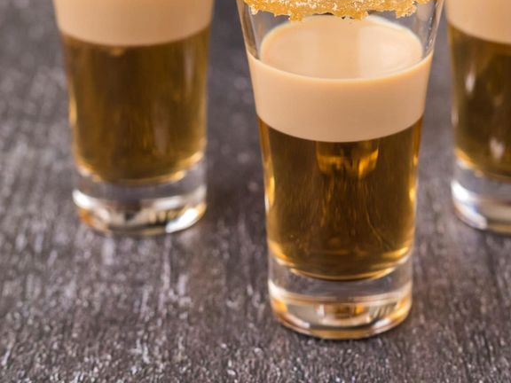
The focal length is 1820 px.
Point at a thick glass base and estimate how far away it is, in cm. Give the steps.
Position in the image: (341, 302)
Endpoints: (270, 299), (412, 300)
Apparent span = √((412 - 270)² + (300 - 299)²) = 142 px
True span ≈ 3.3 cm
Depth = focal length × true span / apparent span = 1820 × 3.3 / 142 = 42.3 cm
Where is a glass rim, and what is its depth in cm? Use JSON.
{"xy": [326, 3], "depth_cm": 39.1}
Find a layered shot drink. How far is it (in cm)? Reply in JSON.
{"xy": [341, 128], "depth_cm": 40.6}
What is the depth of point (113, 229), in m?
0.470
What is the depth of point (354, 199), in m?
0.412
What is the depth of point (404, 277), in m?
0.428
